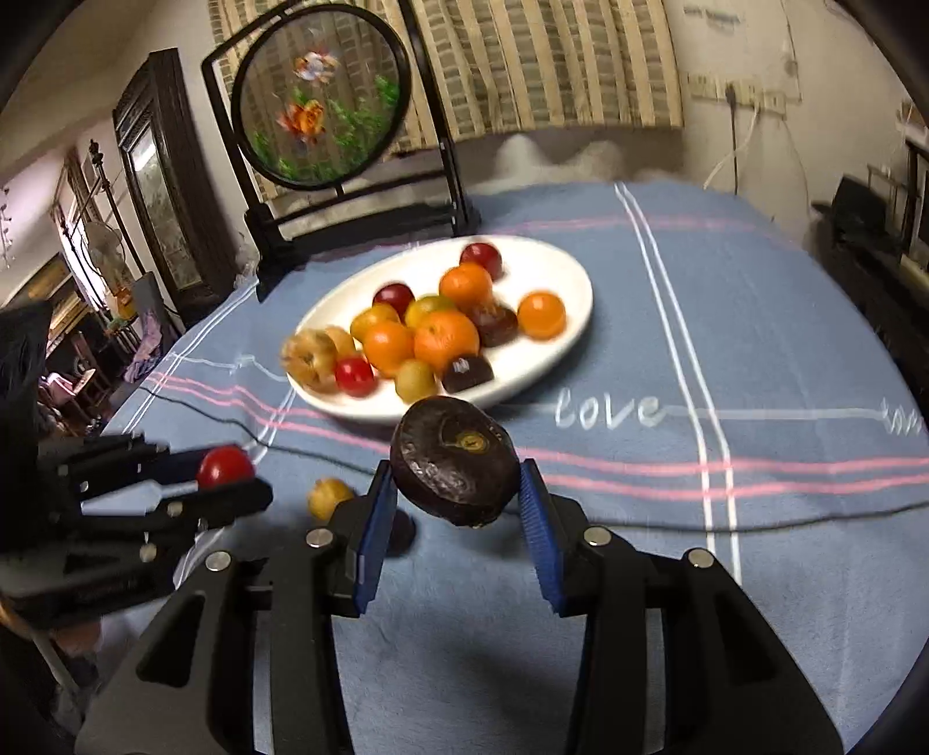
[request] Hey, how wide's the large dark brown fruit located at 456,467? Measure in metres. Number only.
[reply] 0.044
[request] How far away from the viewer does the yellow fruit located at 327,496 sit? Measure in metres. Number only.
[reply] 0.178
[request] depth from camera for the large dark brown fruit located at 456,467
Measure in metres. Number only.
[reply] 0.105
